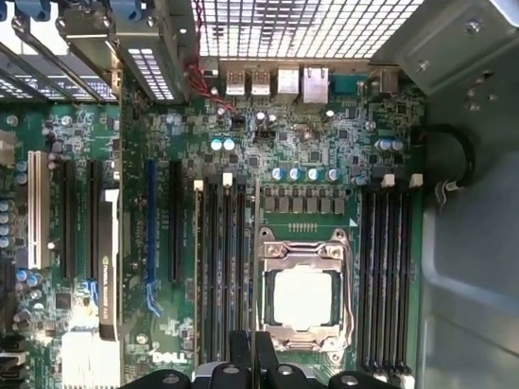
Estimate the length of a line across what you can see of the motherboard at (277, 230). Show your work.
True size ≈ 30.9 cm
Edges: (13, 258), (421, 216)
Size in the image = √((421 - 13)² + (258 - 216)²) = 410 px
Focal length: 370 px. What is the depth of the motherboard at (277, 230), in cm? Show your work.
Distance from the camera = focal length × true size / size in the image = 370 × 30.9 / 410 = 27.9 cm
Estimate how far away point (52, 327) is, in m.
0.28
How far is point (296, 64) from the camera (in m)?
0.24
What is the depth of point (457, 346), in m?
0.24
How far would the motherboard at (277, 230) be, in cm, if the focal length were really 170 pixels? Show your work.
Distance from the camera = focal length × true size / size in the image = 170 × 30.9 / 410 = 12.8 cm
